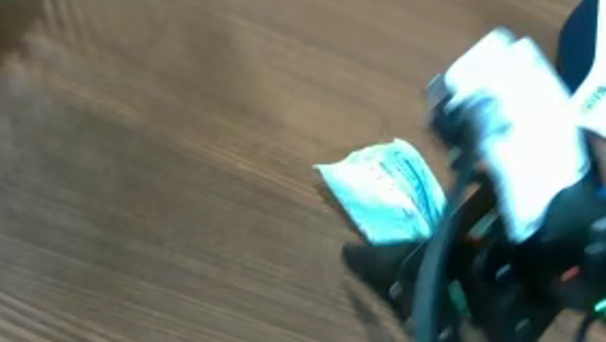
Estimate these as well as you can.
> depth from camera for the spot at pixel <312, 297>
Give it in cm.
It's 38.8 cm away.
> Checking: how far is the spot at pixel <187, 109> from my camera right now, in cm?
That's 43.2 cm.
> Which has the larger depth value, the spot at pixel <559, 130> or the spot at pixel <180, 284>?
The spot at pixel <180, 284> is deeper.
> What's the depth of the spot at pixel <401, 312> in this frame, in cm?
It's 35.9 cm away.
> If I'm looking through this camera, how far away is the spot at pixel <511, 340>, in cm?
The depth is 31.6 cm.
